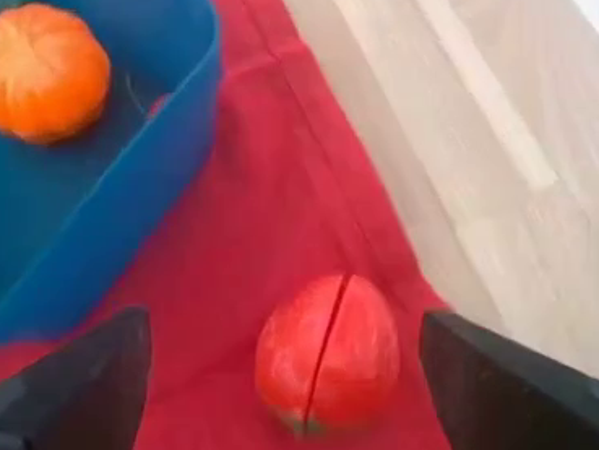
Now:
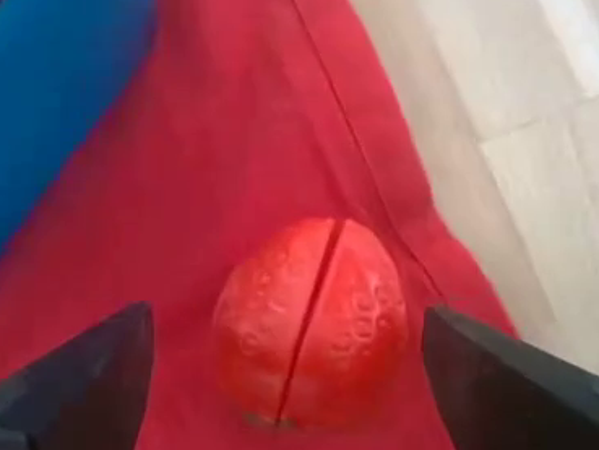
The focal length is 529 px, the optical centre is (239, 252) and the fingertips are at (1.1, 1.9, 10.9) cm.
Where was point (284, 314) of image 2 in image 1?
[306, 341]
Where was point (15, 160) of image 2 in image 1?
[121, 237]
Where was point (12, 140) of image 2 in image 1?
[123, 224]
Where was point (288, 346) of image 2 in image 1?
[309, 365]
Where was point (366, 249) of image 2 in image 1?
[367, 294]
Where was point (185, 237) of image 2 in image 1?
[231, 295]
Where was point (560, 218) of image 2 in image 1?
[520, 283]
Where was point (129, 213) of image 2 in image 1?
[190, 278]
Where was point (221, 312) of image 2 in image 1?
[260, 349]
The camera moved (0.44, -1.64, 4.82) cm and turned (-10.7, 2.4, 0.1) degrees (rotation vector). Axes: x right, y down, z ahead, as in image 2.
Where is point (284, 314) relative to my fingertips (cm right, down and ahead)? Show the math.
Same point in image 1: (306, 341)
Lens distortion: small
Corrected for the turn = (306, 341) rotated by (10.7, -2.4, -0.1) degrees = (283, 241)
Disparity in y = 241 - 314 = -73 px
Pixels from centre = 241 - 252 = -11 px
Depth = (focal length · move down - pixels from centre · move ahead) / disparity = (529 · (-1.64) - (-11) · 4.82) / (-73) = (-867.56 - (-53.02)) / (-73) = -814.54 / (-73) = 11.2 cm
Right of the camera = (x - centre x) · depth / focal length = (284 - 239) · 11.2 / 529 = 1.0 cm
Down from the camera = (y - centre y) · depth / focal length = (314 - 252) · 11.2 / 529 = 1.3 cm
From the fingertips = (right, down, depth) - fingertips = (1.0, 1.3, 11.2) - (1.1, 1.9, 10.9) = (-0.1, -0.6, 0.3) cm
Would closing now pinch that exact spot? yes
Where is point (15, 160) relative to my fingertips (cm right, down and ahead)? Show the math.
Same point in image 1: (121, 237)
Lens distortion: small
Corrected for the turn = (121, 237) rotated by (10.7, -2.4, -0.1) degrees = (94, 136)
Disparity in x = 94 - 15 = 79 px
Pixels from centre = 94 - 239 = -145 px
Depth = (focal length · move right - pixels from centre · move ahead) / disparity = (529 · 0.44 - (-145) · 4.82) / 79 = (232.76 - (-698.9)) / 79 = 931.66 / 79 = 11.8 cm
Right of the camera = (x - centre x) · depth / focal length = (15 - 239) · 11.8 / 529 = -5.0 cm
Down from the camera = (y - centre y) · depth / focal length = (160 - 252) · 11.8 / 529 = -2.1 cm
From the fingertips = (right, down, depth) - fingertips = (-5.0, -2.1, 11.8) - (1.1, 1.9, 10.9) = (-6.1, -4.0, 0.9) cm
Would closing now pinch that exact spot? no
